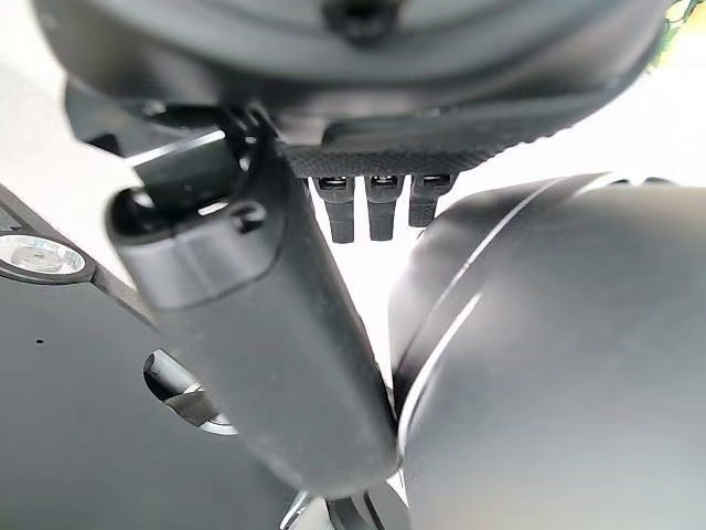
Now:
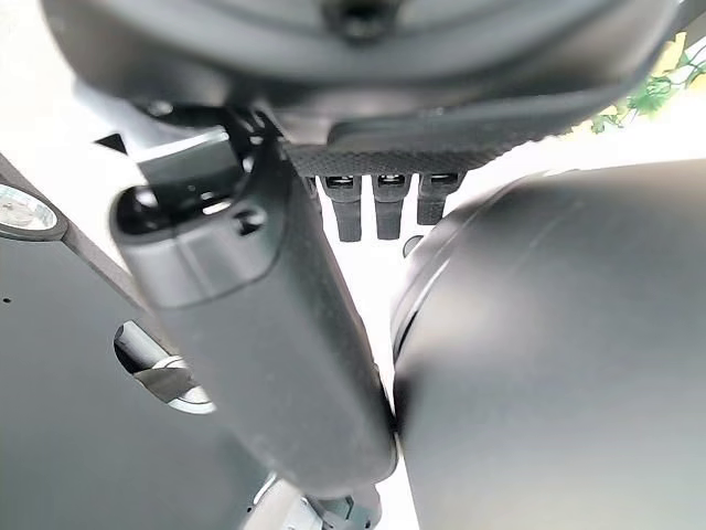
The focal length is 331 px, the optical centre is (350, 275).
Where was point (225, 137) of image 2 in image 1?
moved
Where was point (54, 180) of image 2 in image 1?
[78, 226]
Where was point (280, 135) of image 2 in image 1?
on the gripper
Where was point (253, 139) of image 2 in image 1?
on the gripper
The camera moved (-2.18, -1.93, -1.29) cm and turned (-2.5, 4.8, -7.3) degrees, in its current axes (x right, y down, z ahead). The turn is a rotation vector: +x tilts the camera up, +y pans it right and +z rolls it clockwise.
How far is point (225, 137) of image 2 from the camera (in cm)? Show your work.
In image 1: it moved, so can't triangulate
Estimated depth: about 5.2 cm
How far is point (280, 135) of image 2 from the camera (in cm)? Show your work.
In image 1: it moves with the camera, so can't triangulate
Estimated depth: about 6.1 cm
